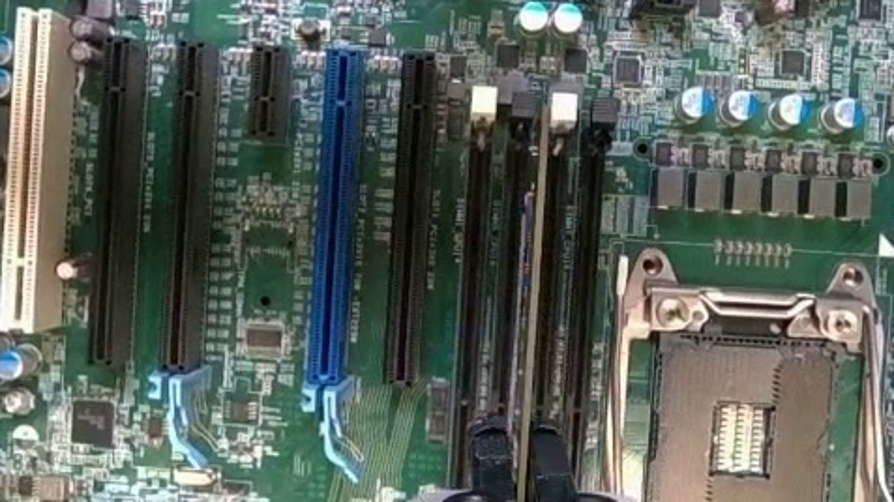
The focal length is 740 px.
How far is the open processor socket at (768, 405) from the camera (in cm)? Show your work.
Actual span ≈ 7.5 cm
Opposite edges: (609, 397), (882, 412)
Apparent span = sqrt((882 - 609)^2 + (412 - 397)^2) = 273 px
Distance = focal length * actual span / apparent span = 740 * 7.5 / 273 = 20.3 cm
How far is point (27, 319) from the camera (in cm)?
19.3
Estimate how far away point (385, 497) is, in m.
0.21
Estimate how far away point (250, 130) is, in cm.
19.8
